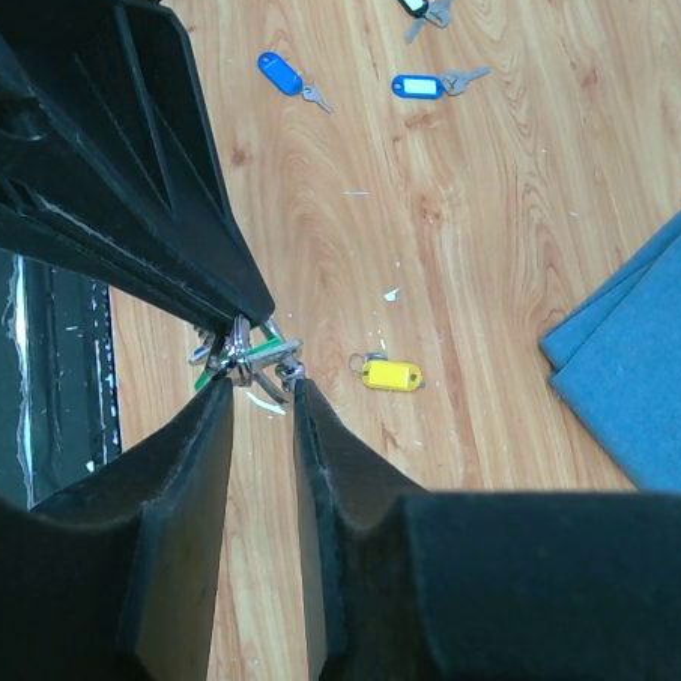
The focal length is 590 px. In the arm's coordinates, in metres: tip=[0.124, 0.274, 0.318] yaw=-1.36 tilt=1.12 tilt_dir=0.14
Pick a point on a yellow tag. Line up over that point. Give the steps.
Yellow tag: at (379, 373)
Where the gripper would land: (219, 441)
Offset right in the picture ≈ 0.124 m
Offset up in the picture ≈ 0.053 m
Picture right, in the arm's axes = (cos(yaw), sin(yaw)) = (cos(-1.36), sin(-1.36)) = (0.209, -0.978)
Picture up, in the arm's axes = (-sin(yaw), cos(yaw)) = (0.978, 0.209)
Move = offset right * picture right + offset up * picture up = 0.124 * (0.209, -0.978) + 0.053 * (0.978, 0.209) = (0.078, -0.110) m
Goal = tip + move = (0.124, 0.274) + (0.078, -0.110) = (0.202, 0.164) m
Distance to move = sqrt(0.078^2 + (-0.110)^2) = 0.135 m
Lined up already (within 0.02 m)? 0.135 >= 0.02, so no
